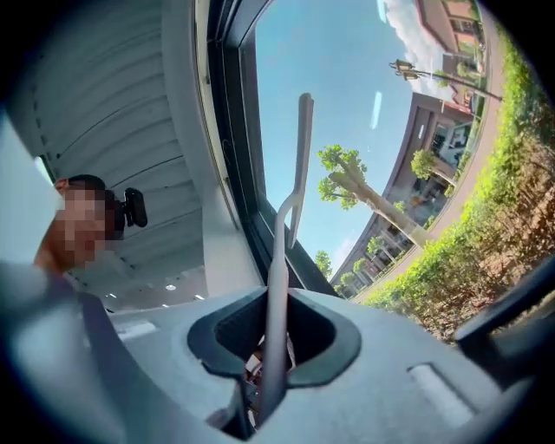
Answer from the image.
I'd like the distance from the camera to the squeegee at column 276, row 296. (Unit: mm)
93 mm
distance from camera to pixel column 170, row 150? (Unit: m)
0.973 m
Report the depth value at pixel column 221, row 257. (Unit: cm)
55.2 cm
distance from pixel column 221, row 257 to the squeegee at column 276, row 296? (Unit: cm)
53.2 cm
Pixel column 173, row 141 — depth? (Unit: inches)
36.9 in
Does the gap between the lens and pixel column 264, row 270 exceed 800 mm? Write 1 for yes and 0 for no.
0
